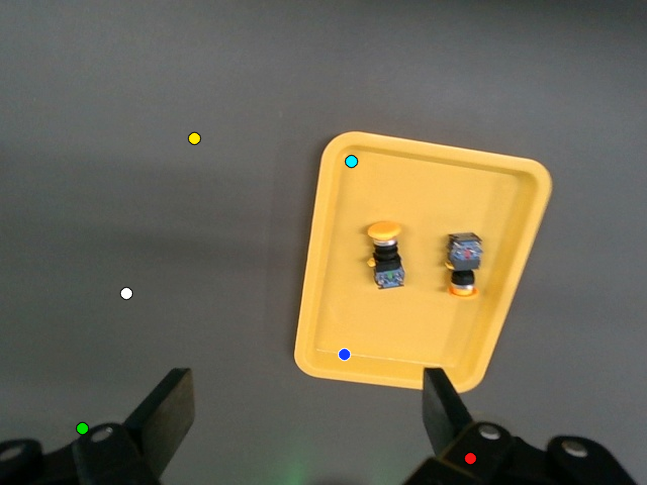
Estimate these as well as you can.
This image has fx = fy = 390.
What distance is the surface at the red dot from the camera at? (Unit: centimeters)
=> Maybe 9.4 centimeters.
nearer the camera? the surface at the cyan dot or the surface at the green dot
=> Closer: the surface at the cyan dot
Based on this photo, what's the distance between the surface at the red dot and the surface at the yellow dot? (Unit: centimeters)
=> Roughly 44.5 centimeters.
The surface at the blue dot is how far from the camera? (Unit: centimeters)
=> That's 56.1 centimeters.
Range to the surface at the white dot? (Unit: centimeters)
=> Roughly 52.9 centimeters.
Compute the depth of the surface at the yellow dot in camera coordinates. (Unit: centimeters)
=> It's roughly 45.6 centimeters from the lens.
